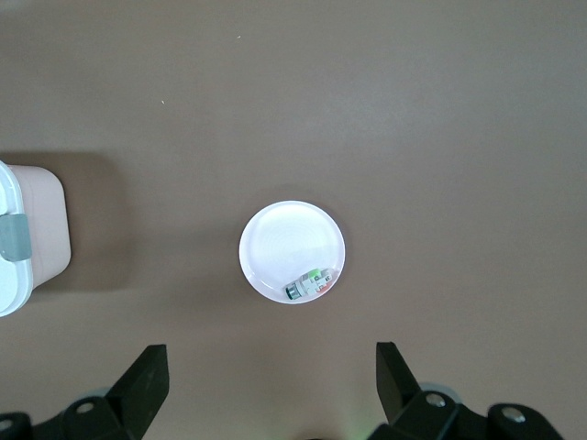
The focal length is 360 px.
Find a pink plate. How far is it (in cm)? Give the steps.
Position in the image: (276, 240)
Edges: (238, 252), (345, 252)
Apparent size = 345 - 238 = 107 px
True size: about 18.7 cm
Depth = focal length * true size / apparent size = 360 * 18.7 / 107 = 62.9 cm
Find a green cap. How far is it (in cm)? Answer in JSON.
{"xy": [293, 292], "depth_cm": 61.8}
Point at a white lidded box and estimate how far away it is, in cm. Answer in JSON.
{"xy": [27, 238], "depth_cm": 49.7}
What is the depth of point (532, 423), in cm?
9.1
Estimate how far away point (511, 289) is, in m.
0.636
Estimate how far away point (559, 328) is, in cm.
64.4
